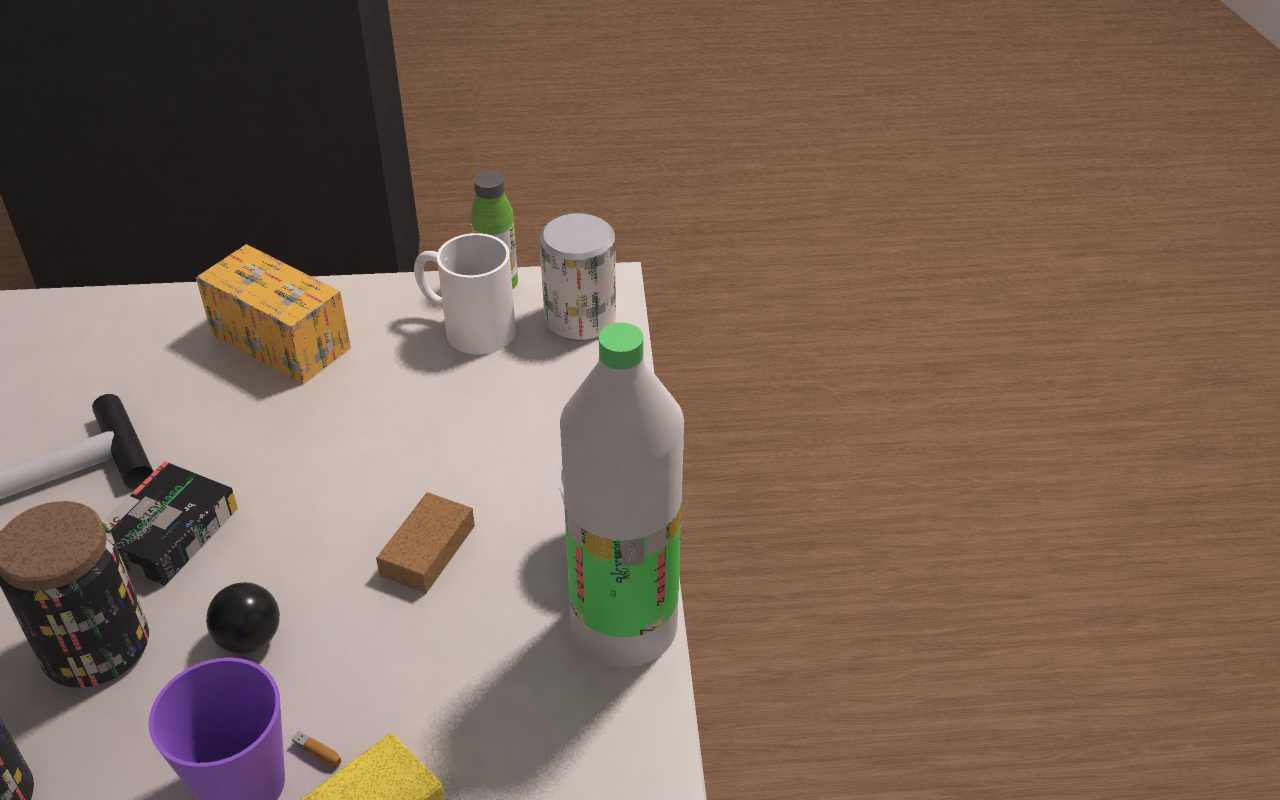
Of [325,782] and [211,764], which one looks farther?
[325,782]

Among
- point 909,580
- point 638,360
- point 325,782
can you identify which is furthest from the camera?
point 909,580

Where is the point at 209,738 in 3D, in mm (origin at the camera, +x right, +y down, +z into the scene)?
(-319, 251, 1011)

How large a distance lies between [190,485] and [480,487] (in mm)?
253

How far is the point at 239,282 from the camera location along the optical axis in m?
1.33

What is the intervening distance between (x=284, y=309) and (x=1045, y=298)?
2.00 metres

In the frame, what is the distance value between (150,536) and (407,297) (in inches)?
15.58

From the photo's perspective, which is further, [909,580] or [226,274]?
[909,580]

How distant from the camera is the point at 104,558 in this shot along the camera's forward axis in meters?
1.02

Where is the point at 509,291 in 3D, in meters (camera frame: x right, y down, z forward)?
(-0.129, -0.107, 1.344)

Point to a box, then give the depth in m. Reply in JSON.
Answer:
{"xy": [274, 313], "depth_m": 1.298}

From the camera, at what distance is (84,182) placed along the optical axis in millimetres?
2425

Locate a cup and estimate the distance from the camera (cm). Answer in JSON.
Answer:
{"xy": [221, 728], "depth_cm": 101.4}

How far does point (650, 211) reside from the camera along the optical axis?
3125mm

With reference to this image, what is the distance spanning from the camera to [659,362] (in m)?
2.75

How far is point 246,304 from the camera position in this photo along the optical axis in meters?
1.31

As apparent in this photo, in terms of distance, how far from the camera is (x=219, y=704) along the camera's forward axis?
3.285 ft

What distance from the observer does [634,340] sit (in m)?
0.91

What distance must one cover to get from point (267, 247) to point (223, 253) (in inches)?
3.29
